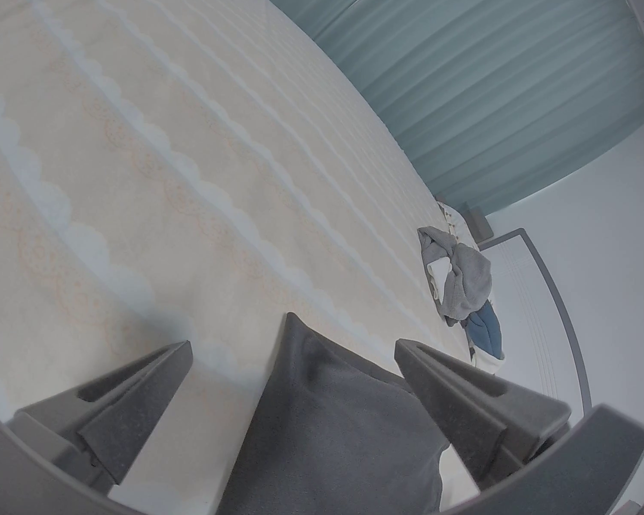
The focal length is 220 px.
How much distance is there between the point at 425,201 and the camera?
0.89m

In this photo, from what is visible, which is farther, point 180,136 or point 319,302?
point 319,302

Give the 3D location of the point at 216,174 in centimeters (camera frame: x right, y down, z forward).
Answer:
(-7.4, -5.8, 13.9)

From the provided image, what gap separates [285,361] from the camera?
0.13 meters

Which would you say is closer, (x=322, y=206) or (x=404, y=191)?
(x=322, y=206)

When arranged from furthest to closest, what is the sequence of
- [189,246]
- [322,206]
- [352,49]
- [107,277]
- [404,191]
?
[352,49] > [404,191] > [322,206] > [189,246] > [107,277]

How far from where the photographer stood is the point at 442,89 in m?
1.02

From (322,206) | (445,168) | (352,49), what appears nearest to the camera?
(322,206)

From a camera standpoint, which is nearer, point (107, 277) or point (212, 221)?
point (107, 277)

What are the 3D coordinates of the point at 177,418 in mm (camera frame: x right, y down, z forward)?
(-63, 76, 77)

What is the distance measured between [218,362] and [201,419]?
0.100ft

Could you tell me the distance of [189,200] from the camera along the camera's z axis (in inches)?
4.63

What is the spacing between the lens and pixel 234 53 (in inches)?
8.38

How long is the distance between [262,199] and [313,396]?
0.476 feet

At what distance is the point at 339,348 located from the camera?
0.560 ft

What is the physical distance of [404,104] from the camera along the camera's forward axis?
114.4 cm

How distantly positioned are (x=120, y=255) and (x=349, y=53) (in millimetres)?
1507

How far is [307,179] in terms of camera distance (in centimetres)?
22.7

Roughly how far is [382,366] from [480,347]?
1.936 ft

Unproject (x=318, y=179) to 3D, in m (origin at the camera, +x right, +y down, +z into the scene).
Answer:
(-0.003, -0.088, 0.245)

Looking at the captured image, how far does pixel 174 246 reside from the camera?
0.340 feet

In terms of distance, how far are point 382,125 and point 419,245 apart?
0.72 m

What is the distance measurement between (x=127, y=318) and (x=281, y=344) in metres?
0.09
